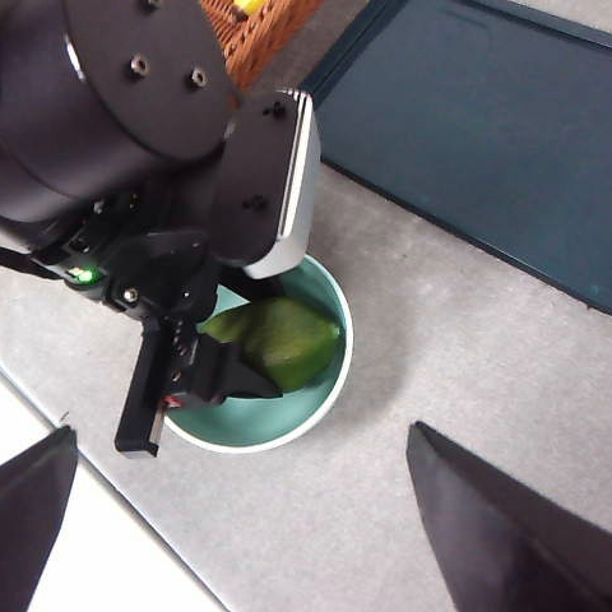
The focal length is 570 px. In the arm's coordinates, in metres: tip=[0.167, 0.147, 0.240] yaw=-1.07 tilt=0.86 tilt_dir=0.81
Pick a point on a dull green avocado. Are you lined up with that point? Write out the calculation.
Dull green avocado: at (287, 341)
Going straight down, the gripper lands at: (377, 524)
Error right in the image ≈ -0.031 m
Error up in the image ≈ 0.087 m
Image right, in the arm's axes = (cos(yaw), sin(yaw)) = (cos(-1.07), sin(-1.07)) = (0.480, -0.877)
Image up, in the arm's axes = (-sin(yaw), cos(yaw)) = (0.877, 0.480)
Move = error right · image right + error up · image up = -0.031 · (0.480, -0.877) + 0.087 · (0.877, 0.480) = (0.061, 0.069) m
Target = tip + move = (0.167, 0.147) + (0.061, 0.069) = (0.228, 0.216) m
Length of the move = √(0.061² + 0.069²) = 0.092 m
Lined up (within 0.02 m)? 0.092 ≥ 0.02, so no
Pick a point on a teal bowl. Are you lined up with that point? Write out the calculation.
Teal bowl: at (236, 426)
Going straight down, the gripper lands at: (377, 524)
Error right in the image ≈ -0.072 m
Error up in the image ≈ 0.051 m
Image right, in the arm's axes = (cos(yaw), sin(yaw)) = (cos(-1.07), sin(-1.07)) = (0.480, -0.877)
Image up, in the arm's axes = (-sin(yaw), cos(yaw)) = (0.877, 0.480)
Move = error right · image right + error up · image up = -0.072 · (0.480, -0.877) + 0.051 · (0.877, 0.480) = (0.010, 0.088) m
Target = tip + move = (0.167, 0.147) + (0.010, 0.088) = (0.177, 0.235) m
Length of the move = √(0.010² + 0.088²) = 0.089 m
Lined up (within 0.02 m)? 0.089 ≥ 0.02, so no
